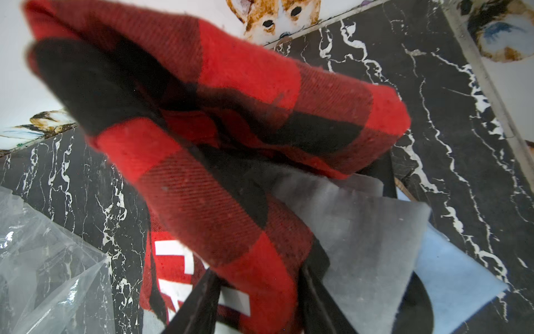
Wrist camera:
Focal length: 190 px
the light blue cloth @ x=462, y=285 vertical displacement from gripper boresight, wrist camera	down: 52 millimeters
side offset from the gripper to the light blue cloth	right: 158 millimeters
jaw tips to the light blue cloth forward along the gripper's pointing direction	31 millimeters
